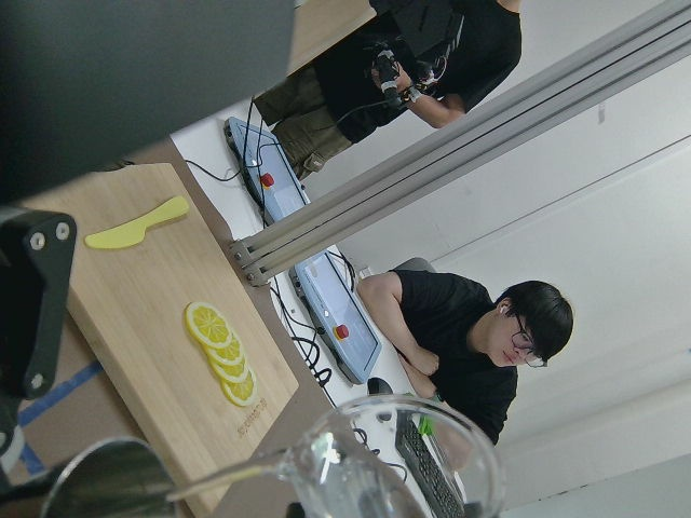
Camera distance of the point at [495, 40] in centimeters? ~148 centimeters
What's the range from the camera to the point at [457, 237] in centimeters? ~255 centimeters
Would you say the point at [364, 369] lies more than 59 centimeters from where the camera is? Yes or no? yes
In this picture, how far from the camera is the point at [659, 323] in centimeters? ~245 centimeters
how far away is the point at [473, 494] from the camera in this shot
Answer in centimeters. ~17 centimeters
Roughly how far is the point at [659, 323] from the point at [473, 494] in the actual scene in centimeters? ~275 centimeters
